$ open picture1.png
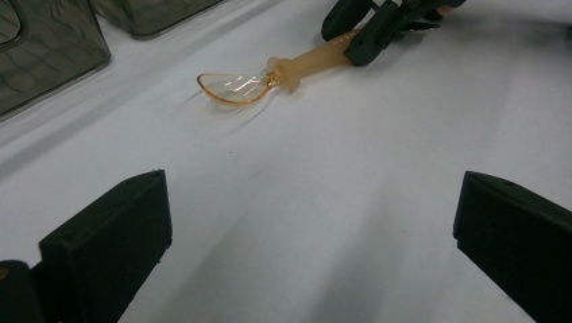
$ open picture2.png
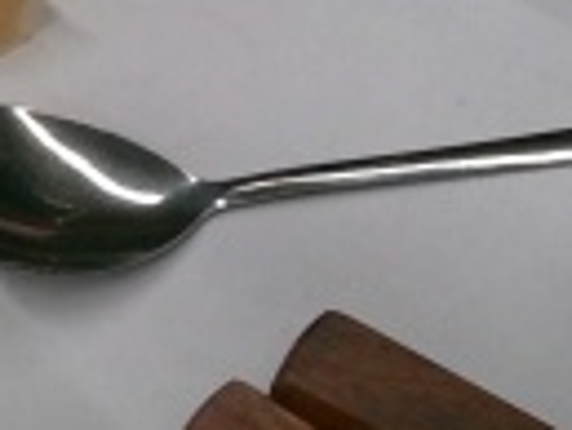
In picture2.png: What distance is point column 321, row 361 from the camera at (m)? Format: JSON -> {"value_m": 0.131}
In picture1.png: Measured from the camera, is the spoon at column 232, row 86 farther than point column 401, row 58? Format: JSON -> {"value": false}
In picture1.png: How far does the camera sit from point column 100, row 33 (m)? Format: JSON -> {"value_m": 0.161}
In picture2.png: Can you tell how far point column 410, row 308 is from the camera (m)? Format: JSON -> {"value_m": 0.148}
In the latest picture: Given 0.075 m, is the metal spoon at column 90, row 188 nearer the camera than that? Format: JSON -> {"value": false}
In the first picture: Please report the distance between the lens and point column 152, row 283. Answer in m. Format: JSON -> {"value_m": 0.109}
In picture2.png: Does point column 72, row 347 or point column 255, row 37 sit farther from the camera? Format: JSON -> {"value": "point column 255, row 37"}
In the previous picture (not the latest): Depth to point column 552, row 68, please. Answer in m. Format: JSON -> {"value_m": 0.235}
